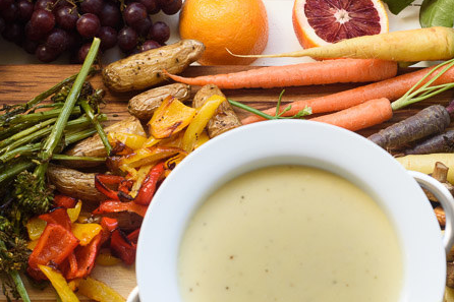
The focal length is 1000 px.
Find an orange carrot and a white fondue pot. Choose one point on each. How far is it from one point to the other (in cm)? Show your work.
Orange carrot: pixel (300, 73), depth ≈ 83.7 cm
White fondue pot: pixel (302, 154), depth ≈ 62.5 cm
Difference in the image plane ≈ 8.8 cm
Depth difference = 83.7 - 62.5 = 21.2 cm
Distance = √(difference in the image plane² + depth difference²) = √(8.8² + 21.2²) = 23.0 cm
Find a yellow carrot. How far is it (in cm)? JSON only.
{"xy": [391, 46], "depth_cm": 83.1}
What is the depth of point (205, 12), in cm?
83.2
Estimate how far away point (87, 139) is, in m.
0.80
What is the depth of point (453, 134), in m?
0.82
